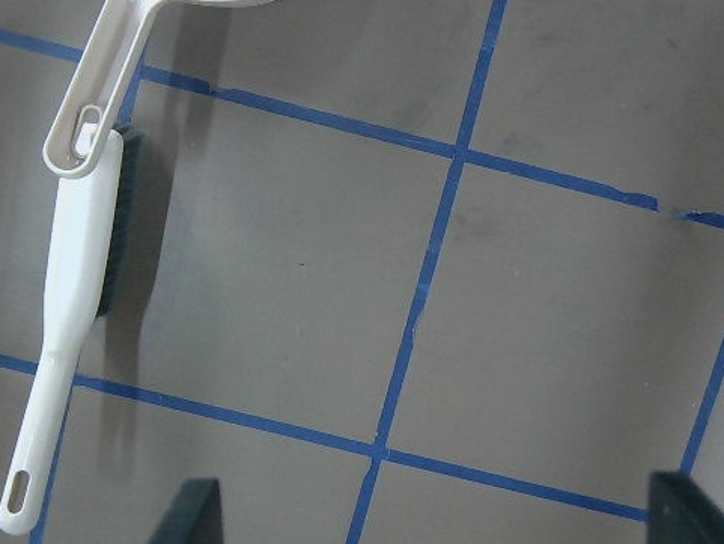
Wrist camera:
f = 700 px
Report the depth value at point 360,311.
Around 0.534 m.

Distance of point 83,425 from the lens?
Somewhere near 0.554 m.

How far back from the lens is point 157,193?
The camera is 0.522 m from point 157,193.

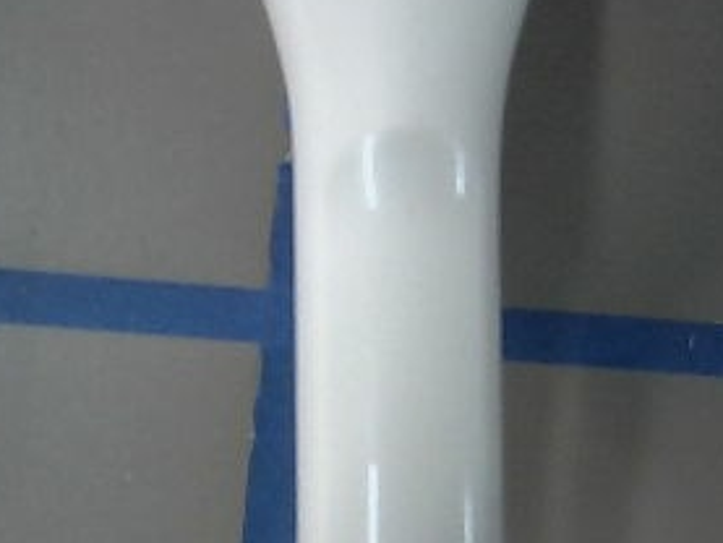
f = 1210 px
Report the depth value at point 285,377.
Around 0.211 m.

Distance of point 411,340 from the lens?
Somewhere near 0.136 m.

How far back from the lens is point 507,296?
The camera is 0.211 m from point 507,296.

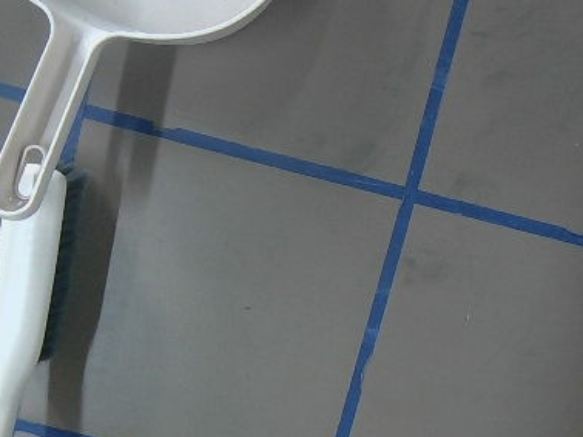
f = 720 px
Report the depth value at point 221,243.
Around 0.525 m.

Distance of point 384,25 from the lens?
Somewhere near 0.514 m.

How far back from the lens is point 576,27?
The camera is 0.508 m from point 576,27.

